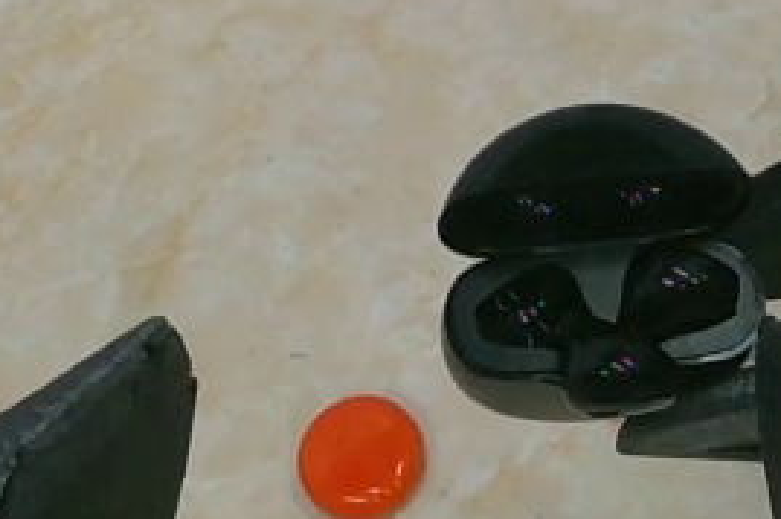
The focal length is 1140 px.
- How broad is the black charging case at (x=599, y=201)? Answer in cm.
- 4.0 cm
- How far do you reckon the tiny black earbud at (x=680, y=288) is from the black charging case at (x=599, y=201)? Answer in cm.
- 1.7 cm
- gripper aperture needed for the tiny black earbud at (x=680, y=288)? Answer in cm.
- 1.7 cm
